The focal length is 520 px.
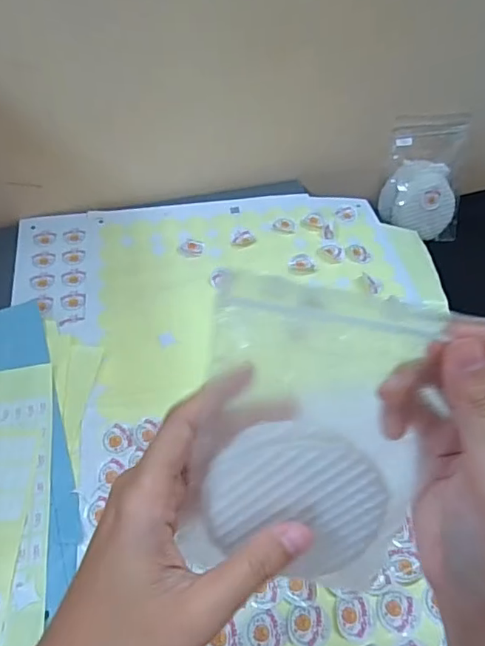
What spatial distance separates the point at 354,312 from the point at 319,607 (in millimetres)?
252

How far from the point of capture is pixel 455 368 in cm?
18.2

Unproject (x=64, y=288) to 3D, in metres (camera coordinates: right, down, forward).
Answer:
(-0.176, -0.034, 0.511)

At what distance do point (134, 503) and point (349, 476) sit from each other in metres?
0.083

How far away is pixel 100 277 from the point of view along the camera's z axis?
1.701ft

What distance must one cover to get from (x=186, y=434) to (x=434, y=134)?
55.3cm

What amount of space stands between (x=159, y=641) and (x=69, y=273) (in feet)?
1.343

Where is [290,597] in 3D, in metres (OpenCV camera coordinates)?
(0.032, 0.183, 0.344)

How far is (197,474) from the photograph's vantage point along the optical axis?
0.704 feet

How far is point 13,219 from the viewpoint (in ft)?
1.861

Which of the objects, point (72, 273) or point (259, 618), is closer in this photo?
point (259, 618)

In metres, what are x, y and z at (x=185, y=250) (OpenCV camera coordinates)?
(-0.061, -0.077, 0.544)

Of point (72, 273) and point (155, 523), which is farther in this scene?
point (72, 273)

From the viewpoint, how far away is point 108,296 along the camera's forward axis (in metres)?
0.501

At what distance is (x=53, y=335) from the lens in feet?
1.524

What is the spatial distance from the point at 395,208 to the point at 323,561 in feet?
1.697

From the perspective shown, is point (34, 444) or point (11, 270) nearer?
point (34, 444)

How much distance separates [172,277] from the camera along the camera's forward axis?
516 millimetres

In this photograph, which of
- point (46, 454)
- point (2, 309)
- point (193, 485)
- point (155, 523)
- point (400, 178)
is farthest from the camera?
point (400, 178)

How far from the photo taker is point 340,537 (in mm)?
218

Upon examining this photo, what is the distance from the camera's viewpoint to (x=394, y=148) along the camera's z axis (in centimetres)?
61.8

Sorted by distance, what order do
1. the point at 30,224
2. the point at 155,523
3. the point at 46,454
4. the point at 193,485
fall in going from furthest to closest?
the point at 30,224 → the point at 46,454 → the point at 193,485 → the point at 155,523

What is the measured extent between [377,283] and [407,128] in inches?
8.65
